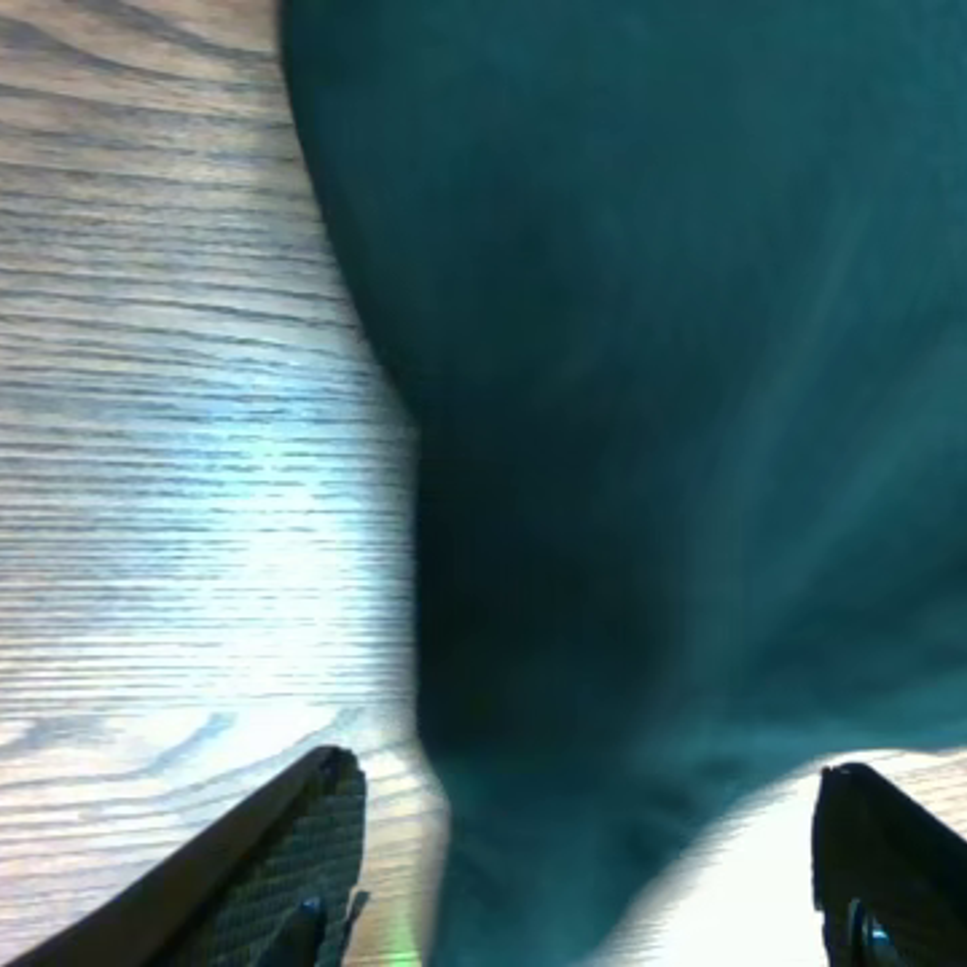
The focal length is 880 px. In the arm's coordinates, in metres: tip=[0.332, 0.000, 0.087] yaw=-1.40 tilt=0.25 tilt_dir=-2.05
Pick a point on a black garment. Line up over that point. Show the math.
Black garment: pixel (906, 307)
Spot straight below the gripper: (497, 385)
Gap right in the picture ~ 0.083 m
Gap up in the picture ~ 0.011 m
Picture right, in the arm's axes = (cos(yaw), sin(yaw)) = (cos(-1.40), sin(-1.40)) = (0.170, -0.985)
Picture up, in the arm's axes = (-sin(yaw), cos(yaw)) = (0.985, 0.170)
Move = gap right * picture right + gap up * picture up = 0.083 * (0.170, -0.985) + 0.011 * (0.985, 0.170) = (0.025, -0.080) m
Goal = tip + move = (0.332, 0.000) + (0.025, -0.080) = (0.357, -0.080) m
Length of the move = sqrt(0.025**2 + (-0.080)**2) = 0.084 m
Lined up before the move (within 0.02 m)? 0.084 >= 0.02, so no
